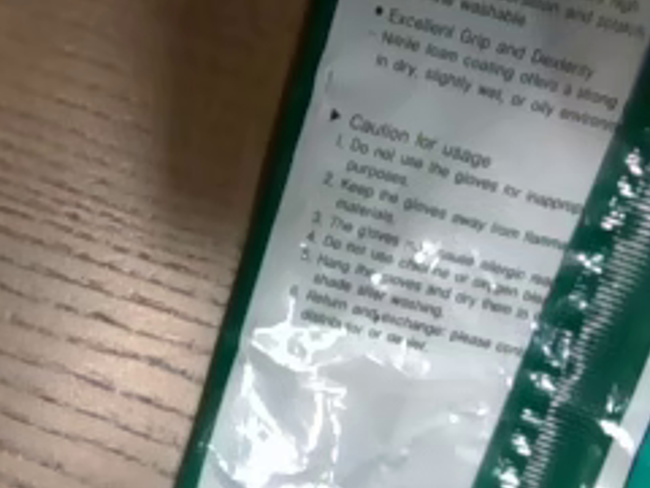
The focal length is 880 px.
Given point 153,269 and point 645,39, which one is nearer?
point 645,39

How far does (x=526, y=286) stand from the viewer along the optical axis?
0.509ft

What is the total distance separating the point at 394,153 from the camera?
0.493 ft

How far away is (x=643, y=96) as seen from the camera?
146 mm

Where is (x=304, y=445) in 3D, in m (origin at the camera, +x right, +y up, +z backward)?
(-0.004, -0.037, -0.164)

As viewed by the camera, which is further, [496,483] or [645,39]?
[496,483]

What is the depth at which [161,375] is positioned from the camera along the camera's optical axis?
0.559 feet

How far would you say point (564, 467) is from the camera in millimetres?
163

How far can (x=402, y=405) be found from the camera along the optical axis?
0.529 ft

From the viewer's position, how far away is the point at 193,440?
0.546 feet

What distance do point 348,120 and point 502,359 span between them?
5.0 cm

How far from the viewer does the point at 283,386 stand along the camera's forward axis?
0.16 m

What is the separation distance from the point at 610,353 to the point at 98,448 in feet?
0.33

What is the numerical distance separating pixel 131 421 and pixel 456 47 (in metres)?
0.09

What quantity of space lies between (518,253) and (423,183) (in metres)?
0.02

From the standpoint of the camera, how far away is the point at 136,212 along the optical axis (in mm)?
163

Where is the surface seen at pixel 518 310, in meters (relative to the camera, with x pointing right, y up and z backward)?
(0.033, -0.012, -0.157)

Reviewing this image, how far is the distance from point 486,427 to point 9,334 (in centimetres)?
9.3

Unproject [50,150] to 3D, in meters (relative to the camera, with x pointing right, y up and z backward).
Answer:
(-0.052, 0.017, -0.160)

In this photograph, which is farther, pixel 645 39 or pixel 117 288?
pixel 117 288

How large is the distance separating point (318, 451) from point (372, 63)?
7.1cm
